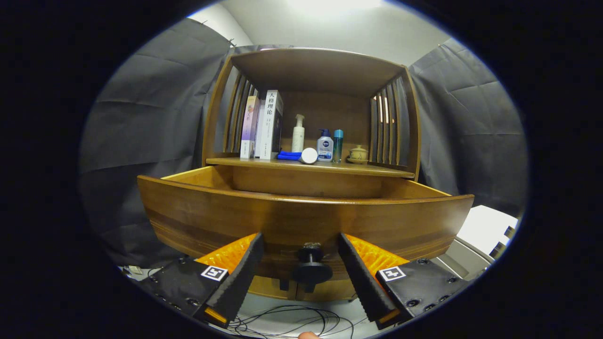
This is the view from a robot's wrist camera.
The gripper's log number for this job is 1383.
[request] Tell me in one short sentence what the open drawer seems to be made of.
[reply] The drawer seems to be made of brown wood.
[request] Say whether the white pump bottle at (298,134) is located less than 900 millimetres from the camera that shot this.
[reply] yes
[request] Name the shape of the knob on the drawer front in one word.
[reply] Round
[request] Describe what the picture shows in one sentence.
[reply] A two-fingered gripper faces a wooden cabinet with an open drawer, and books, bottles and a small lidded cup sit on the shelf above it.
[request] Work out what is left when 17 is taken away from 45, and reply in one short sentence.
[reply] Taking 17 away from 45 leaves 28.
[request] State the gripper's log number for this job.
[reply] It is 1383.
